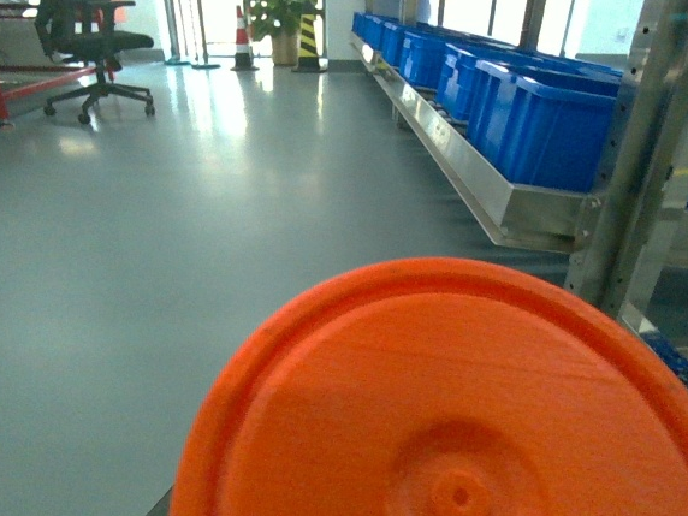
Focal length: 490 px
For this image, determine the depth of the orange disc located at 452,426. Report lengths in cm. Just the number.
7.5
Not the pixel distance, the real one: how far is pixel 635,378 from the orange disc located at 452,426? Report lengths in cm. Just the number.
3.1
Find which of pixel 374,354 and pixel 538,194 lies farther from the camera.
pixel 538,194
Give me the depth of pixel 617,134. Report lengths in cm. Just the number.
71.6
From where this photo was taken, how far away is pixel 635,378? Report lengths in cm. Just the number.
7.6
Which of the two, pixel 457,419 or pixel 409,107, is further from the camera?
pixel 409,107
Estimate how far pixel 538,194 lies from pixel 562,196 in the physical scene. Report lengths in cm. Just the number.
4.3
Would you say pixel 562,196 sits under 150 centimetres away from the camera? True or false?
True.
